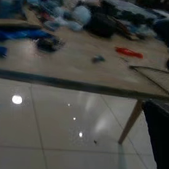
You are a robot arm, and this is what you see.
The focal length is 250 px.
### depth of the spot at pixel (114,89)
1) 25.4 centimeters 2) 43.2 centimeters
2

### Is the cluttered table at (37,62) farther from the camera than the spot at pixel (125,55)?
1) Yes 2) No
2

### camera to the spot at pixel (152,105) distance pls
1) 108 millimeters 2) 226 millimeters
1

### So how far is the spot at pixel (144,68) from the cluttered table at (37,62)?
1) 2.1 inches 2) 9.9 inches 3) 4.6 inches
2

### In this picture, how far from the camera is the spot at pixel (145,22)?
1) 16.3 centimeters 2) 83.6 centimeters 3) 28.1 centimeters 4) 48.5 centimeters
2

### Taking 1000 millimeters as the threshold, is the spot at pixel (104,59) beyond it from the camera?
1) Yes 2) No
2

